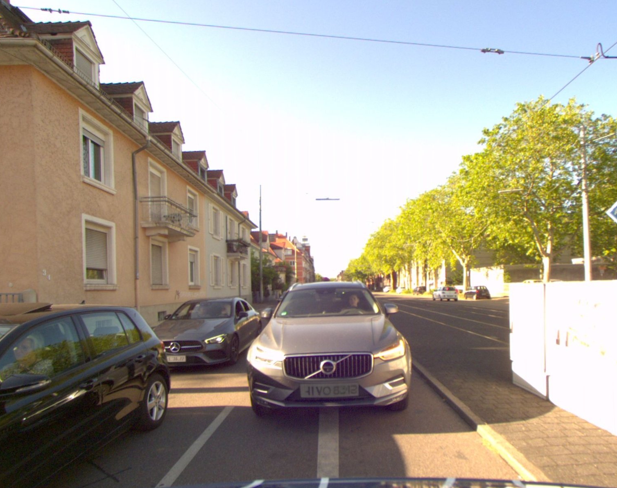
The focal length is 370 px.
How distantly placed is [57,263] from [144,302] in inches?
189

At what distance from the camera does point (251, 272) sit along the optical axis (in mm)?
34931

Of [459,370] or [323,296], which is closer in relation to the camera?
[323,296]

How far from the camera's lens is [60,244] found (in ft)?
34.7

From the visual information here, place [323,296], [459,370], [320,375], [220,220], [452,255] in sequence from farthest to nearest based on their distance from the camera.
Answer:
[452,255] → [220,220] → [459,370] → [323,296] → [320,375]

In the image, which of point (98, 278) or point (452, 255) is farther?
point (452, 255)

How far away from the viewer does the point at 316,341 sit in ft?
14.1

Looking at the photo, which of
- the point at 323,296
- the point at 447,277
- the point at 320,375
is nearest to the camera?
the point at 320,375

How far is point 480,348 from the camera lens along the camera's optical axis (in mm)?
8414

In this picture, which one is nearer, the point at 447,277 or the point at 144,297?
the point at 144,297

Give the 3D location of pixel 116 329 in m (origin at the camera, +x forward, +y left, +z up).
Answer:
(4.09, 2.08, -0.94)

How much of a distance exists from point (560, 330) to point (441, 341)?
6.24m

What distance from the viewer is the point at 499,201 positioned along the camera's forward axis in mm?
27074

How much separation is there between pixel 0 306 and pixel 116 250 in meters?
4.09

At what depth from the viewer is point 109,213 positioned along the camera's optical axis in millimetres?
12902

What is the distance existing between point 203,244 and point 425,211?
98.9ft

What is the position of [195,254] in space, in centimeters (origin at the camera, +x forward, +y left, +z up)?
(2128, 621, -69)

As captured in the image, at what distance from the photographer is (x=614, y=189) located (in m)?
27.2

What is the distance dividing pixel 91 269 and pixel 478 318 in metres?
14.6

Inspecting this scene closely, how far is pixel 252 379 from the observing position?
12.8 ft

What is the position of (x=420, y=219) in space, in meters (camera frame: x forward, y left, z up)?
(46.42, -14.07, 2.91)

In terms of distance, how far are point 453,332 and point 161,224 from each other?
11.4 metres

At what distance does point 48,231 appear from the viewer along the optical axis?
10.2 m
